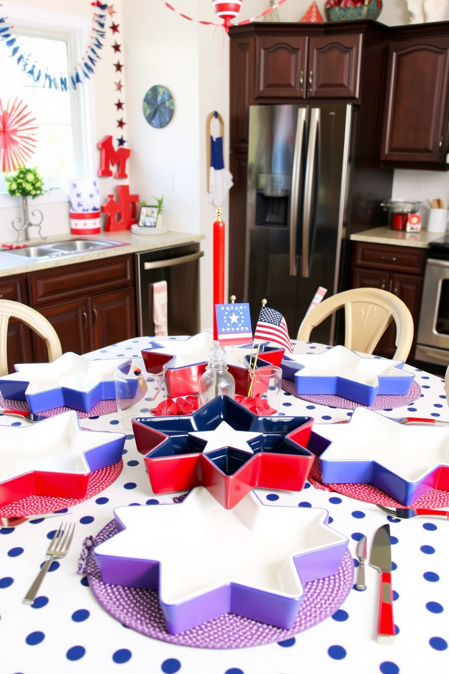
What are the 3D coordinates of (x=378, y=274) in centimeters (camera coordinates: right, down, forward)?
(96, -39, 365)

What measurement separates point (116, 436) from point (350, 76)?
2.96m

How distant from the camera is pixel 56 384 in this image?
153 centimetres

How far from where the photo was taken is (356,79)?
134 inches

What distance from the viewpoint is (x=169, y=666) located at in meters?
0.72

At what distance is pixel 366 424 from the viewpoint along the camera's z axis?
1280 millimetres

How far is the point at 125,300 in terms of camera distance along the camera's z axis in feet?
10.9

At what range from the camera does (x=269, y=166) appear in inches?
142

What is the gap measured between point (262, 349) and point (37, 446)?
0.69 metres

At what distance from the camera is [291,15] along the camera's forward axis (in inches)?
161

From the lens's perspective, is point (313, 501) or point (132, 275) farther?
point (132, 275)

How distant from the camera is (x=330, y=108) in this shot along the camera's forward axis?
334 centimetres

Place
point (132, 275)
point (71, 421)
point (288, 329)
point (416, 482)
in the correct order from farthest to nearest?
point (288, 329) > point (132, 275) > point (71, 421) > point (416, 482)

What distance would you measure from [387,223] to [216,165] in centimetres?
131

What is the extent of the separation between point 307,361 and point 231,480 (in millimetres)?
789

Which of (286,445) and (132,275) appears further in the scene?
(132,275)

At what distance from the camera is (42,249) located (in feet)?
10.8

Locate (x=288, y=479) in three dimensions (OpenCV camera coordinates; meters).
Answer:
(0.12, 0.26, 1.08)

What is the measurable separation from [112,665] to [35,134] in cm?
325

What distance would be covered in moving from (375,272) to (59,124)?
213 cm

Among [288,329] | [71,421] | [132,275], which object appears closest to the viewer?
[71,421]

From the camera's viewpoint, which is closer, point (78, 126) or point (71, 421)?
point (71, 421)

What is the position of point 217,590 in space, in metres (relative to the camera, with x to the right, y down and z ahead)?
(-0.01, 0.33, 0.77)
